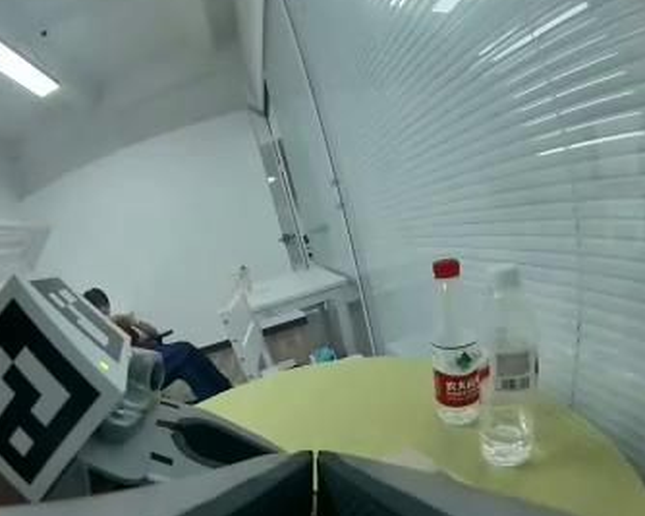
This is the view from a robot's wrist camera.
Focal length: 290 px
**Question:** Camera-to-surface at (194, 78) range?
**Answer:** 2.98 m

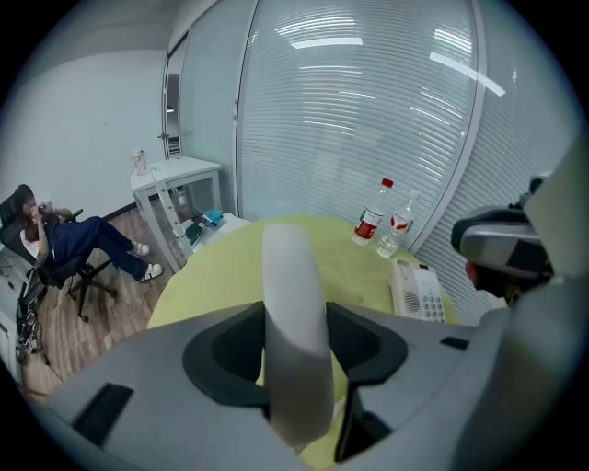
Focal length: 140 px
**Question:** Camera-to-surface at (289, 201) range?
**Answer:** 0.79 m

